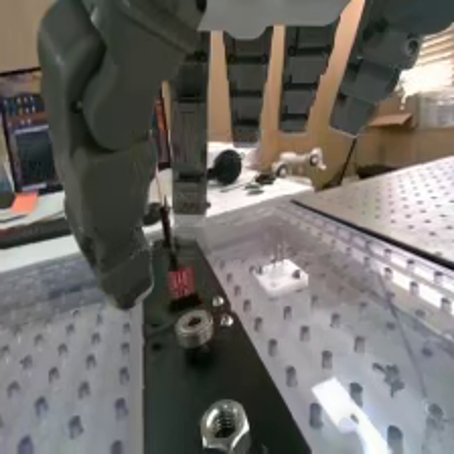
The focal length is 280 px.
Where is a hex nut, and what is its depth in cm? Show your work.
Location: (225, 424)
Edge pixels: (201, 426), (248, 426)
Size in the image = 248 − 201 = 47 px
Physical size ≈ 1.9 cm
Distance from the camera = focal length × physical size / size in the image = 280 × 1.9 / 47 = 11.3 cm
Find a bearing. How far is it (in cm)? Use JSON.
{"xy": [195, 327], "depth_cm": 17.0}
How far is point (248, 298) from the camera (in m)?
0.237
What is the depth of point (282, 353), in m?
0.177
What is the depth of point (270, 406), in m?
0.136
